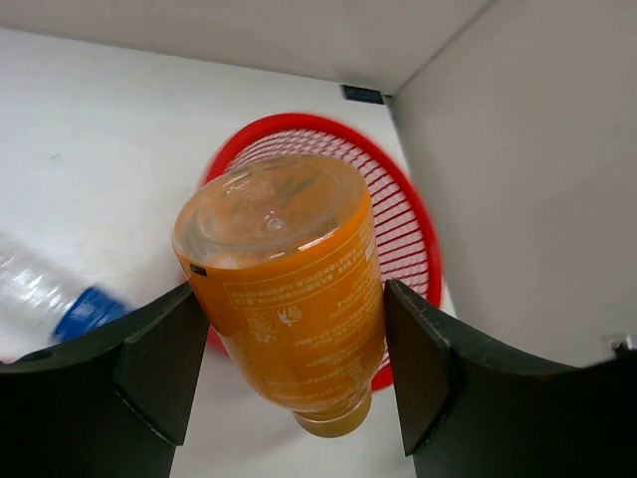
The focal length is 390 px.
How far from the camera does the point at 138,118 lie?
1.663 feet

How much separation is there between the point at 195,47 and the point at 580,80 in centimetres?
56.0

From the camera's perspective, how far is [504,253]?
0.684 meters

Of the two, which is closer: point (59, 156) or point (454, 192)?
point (59, 156)

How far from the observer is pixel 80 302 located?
0.371m

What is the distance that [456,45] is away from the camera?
725 millimetres

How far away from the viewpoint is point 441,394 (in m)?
0.081

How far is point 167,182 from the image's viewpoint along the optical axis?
1.652 feet

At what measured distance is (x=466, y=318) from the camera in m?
0.760

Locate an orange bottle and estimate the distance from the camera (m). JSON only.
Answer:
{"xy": [284, 289], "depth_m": 0.098}

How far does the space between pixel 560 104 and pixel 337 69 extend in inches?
14.53

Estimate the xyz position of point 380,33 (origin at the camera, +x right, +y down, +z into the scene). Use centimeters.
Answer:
(11.7, -35.2, 65.3)

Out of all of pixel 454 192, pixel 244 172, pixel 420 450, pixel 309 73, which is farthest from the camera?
pixel 454 192

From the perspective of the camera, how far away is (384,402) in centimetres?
58.0

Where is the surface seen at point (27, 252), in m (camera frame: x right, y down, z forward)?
(-0.294, 0.010, 0.401)

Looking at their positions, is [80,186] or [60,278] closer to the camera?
[60,278]

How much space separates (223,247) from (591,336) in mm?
662

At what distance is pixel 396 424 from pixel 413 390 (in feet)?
1.768
